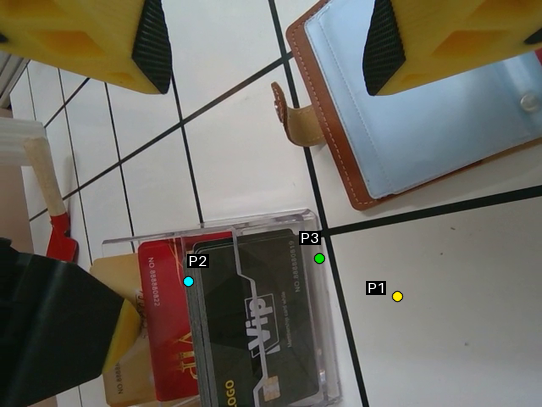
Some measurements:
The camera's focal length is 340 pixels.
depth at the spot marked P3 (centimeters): 18.3
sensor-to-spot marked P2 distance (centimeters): 16.5
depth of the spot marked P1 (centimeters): 15.8
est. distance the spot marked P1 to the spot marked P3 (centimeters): 4.4
